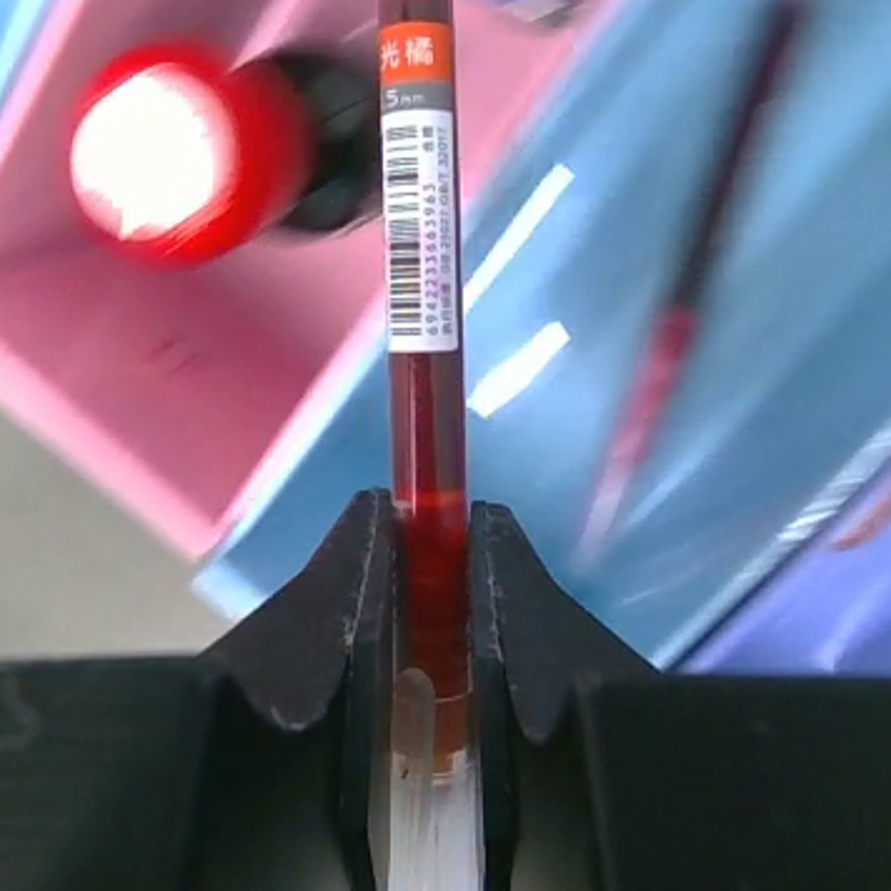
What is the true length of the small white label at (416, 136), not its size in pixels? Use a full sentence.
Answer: A ruler laid along the small white label at (416, 136) would read about 0.030 metres.
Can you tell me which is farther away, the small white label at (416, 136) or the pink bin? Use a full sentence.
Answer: Of the pair the small white label at (416, 136) and the pink bin, the one farther out is the pink bin.
